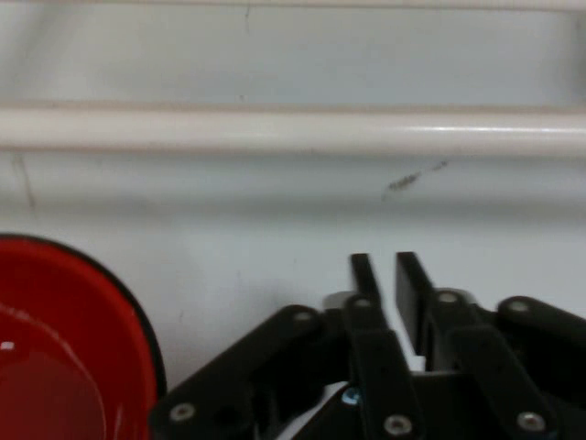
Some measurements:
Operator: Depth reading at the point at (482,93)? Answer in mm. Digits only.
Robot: 290
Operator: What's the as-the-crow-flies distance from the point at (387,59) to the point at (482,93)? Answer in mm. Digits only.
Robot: 53
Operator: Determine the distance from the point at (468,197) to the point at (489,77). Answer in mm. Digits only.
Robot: 73
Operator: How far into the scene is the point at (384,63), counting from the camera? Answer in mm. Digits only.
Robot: 297
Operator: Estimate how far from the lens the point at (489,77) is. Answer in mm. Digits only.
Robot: 293
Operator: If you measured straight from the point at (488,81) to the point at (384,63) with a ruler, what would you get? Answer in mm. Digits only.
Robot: 55
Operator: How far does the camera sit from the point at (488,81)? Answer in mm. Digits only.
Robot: 293
